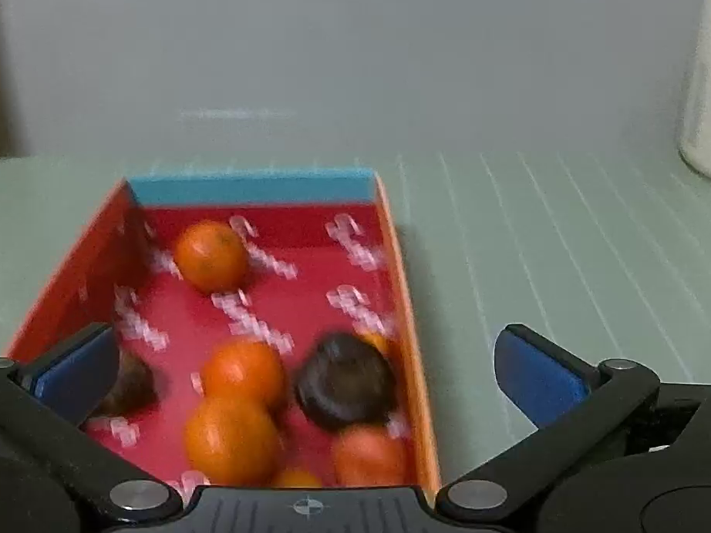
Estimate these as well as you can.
grip width for the dark brown fruit seen at (345, 383): 4.4 cm
the dark brown fruit seen at (345, 383) observed depth: 23.8 cm
